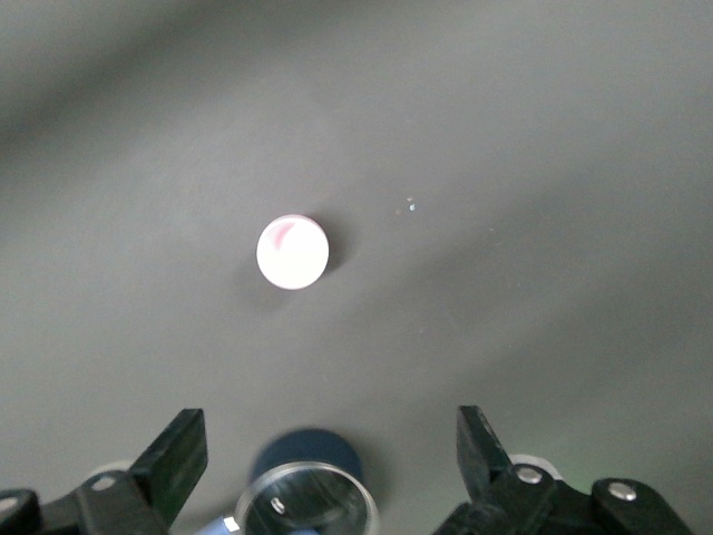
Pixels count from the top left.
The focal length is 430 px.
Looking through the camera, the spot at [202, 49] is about 49.1 centimeters away.
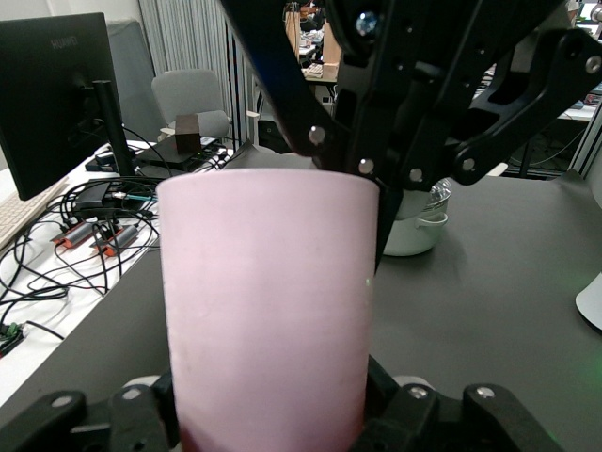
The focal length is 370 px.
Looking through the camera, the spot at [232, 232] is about 11.7 centimeters away.
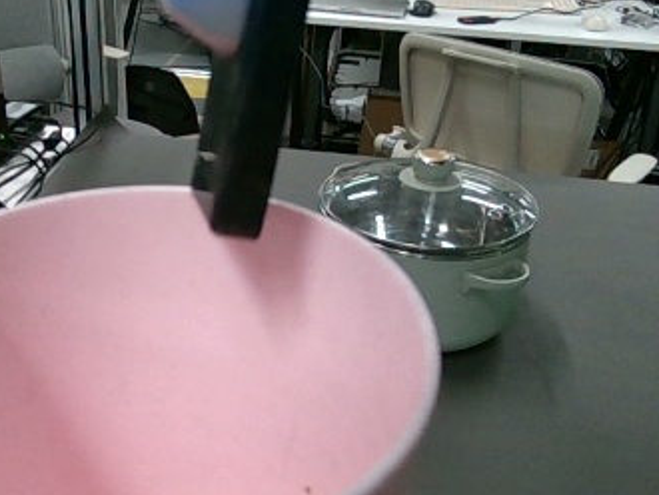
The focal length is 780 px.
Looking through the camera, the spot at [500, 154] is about 165.8 centimeters away.
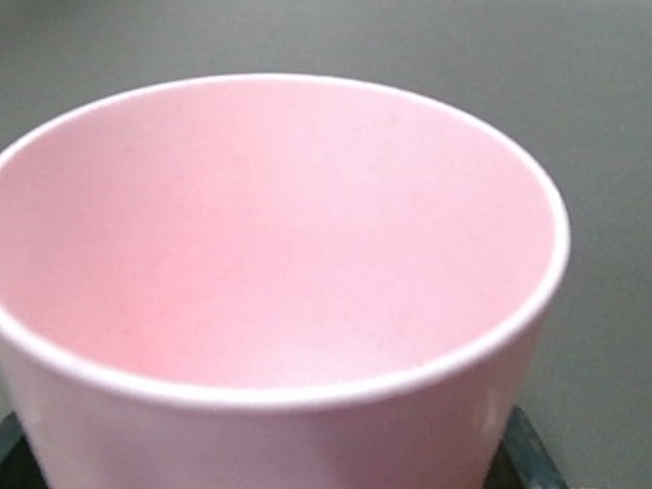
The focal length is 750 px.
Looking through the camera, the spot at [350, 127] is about 12.7 centimeters away.
